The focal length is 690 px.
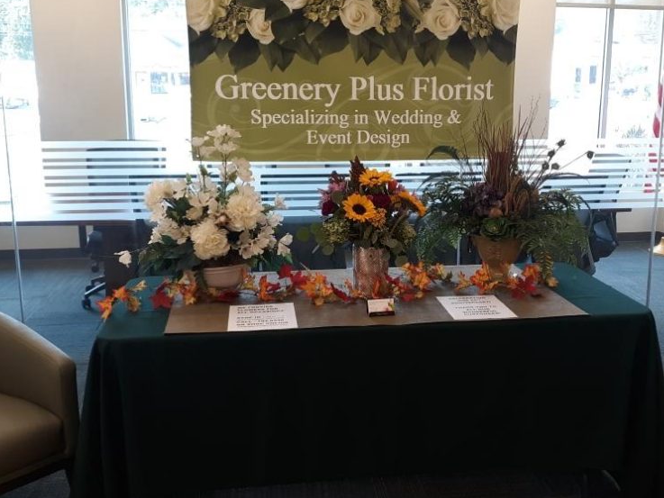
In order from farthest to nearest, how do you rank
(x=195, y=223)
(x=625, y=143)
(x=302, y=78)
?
(x=625, y=143) > (x=302, y=78) > (x=195, y=223)

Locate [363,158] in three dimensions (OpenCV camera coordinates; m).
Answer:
(0.17, -0.49, 3.74)

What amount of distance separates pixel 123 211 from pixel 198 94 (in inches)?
35.4

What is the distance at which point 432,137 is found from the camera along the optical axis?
3.71 m

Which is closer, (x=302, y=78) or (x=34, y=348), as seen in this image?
(x=34, y=348)

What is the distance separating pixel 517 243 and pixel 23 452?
73.9 inches

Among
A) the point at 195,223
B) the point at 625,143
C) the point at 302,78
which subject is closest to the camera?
the point at 195,223

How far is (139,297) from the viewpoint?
8.41ft

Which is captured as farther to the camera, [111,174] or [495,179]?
[111,174]

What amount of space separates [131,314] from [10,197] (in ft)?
6.24

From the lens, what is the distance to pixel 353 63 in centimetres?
359

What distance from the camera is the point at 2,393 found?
2.64 m

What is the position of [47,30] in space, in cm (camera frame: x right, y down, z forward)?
(-152, -118, 375)

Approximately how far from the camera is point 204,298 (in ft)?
8.27

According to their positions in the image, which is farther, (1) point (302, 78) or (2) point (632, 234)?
(2) point (632, 234)

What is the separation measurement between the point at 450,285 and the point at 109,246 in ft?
7.52

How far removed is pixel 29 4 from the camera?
3727mm

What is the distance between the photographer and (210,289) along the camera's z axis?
2.50 meters

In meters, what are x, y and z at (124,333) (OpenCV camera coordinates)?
(-0.66, 0.27, 2.23)

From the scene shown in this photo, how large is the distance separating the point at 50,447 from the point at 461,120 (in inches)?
99.4

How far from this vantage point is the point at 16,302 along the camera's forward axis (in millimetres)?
4159

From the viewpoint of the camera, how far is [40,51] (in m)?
3.76

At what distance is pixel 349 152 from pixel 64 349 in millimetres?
2097
